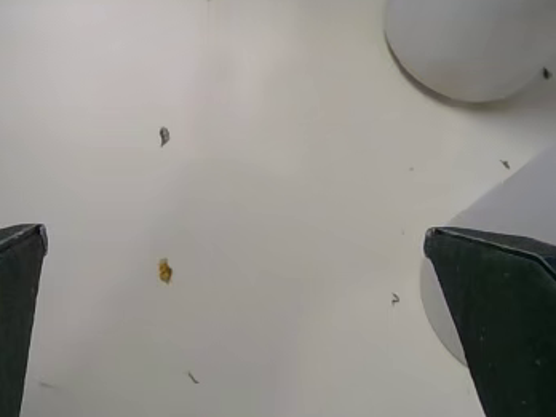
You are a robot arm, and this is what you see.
estimated depth of pixel [178, 155]: 0.274 m
pixel [288, 77] distance from lens: 0.308 m
pixel [0, 297] depth from viewpoint: 0.077 m
pixel [230, 264] depth: 0.263 m
pixel [0, 297] to pixel [178, 155] straight line: 0.200 m
pixel [171, 67] depth (from camera): 0.291 m
pixel [352, 179] depth from viewpoint: 0.296 m
